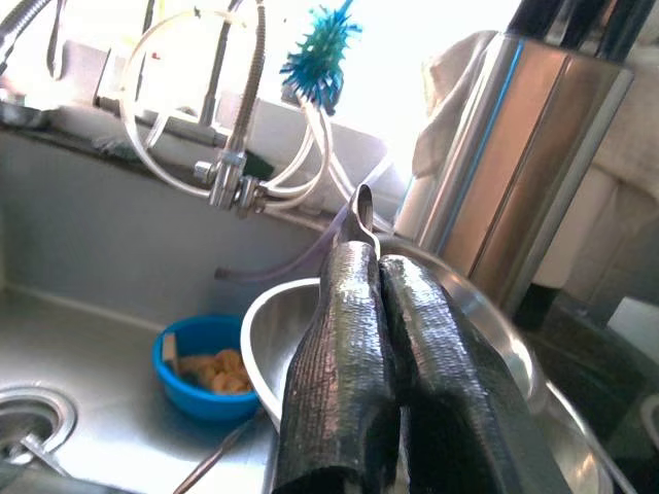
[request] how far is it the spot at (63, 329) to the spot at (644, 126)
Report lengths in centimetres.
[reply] roughly 71.7 cm
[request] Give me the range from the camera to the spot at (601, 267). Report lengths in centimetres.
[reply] roughly 60.7 cm
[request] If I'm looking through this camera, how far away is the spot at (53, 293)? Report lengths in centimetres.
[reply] roughly 58.9 cm
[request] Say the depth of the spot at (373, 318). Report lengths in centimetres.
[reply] roughly 6.5 cm
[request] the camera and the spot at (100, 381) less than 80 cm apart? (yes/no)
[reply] yes
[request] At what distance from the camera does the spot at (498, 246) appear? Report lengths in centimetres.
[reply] roughly 32.7 cm
